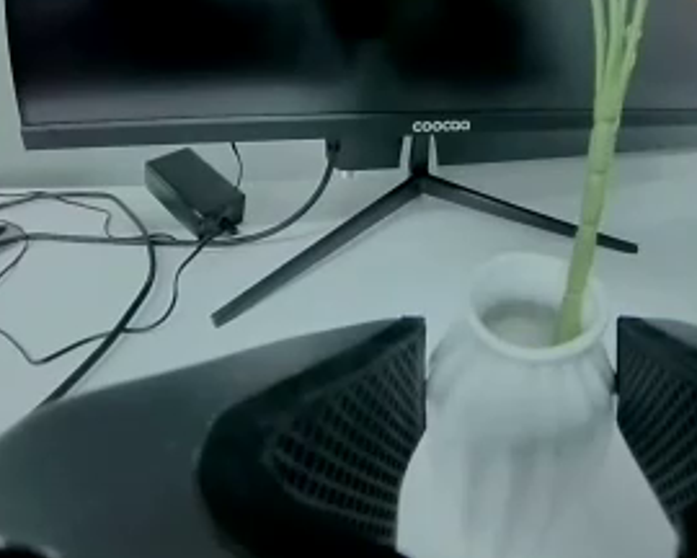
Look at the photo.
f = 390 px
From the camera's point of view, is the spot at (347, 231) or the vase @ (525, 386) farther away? the spot at (347, 231)
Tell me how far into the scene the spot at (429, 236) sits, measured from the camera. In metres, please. 0.332 metres
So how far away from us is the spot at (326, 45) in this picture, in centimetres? 22.5 centimetres
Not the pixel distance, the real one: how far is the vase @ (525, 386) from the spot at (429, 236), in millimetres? 255 millimetres
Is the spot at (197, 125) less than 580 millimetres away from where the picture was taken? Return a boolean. true
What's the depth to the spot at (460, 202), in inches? 13.7 inches
